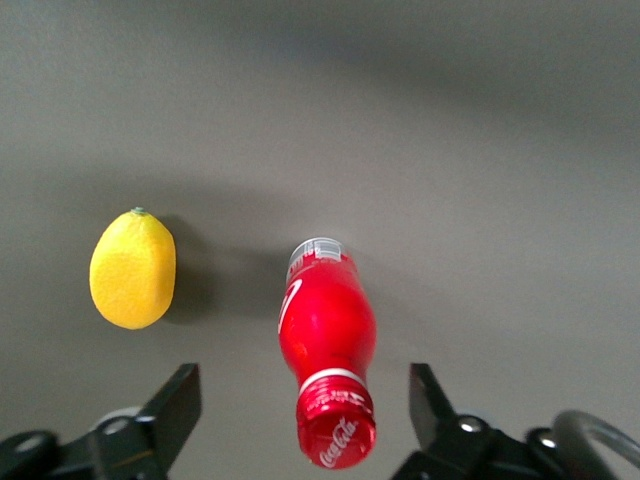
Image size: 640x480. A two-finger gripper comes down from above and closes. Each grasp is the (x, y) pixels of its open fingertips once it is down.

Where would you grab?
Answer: [[103, 223], [177, 314]]

